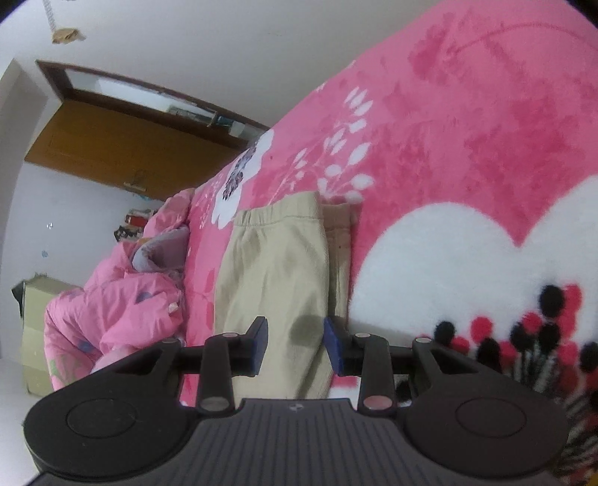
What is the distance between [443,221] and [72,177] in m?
2.755

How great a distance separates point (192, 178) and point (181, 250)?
1.643 m

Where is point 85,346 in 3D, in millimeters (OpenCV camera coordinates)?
(-651, 278, 646)

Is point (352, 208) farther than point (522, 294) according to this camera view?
Yes

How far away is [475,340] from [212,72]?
167.2cm

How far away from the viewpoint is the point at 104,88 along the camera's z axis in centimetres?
187.1

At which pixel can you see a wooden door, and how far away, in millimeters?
[111, 149], 1845 millimeters

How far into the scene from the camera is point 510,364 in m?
0.072

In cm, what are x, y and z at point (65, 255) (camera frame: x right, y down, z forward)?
(-215.8, -0.5, 194.1)

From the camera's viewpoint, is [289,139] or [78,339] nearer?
[289,139]

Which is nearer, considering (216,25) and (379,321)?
(379,321)

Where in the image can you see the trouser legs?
(276, 261)

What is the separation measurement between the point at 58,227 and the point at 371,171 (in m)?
2.813

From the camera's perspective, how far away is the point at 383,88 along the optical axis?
168mm

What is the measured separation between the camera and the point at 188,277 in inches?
26.07

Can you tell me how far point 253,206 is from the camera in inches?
14.18

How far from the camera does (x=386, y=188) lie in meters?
0.152

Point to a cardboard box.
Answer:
[33,318]

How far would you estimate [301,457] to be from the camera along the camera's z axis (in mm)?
41

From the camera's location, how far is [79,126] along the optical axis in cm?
171.0
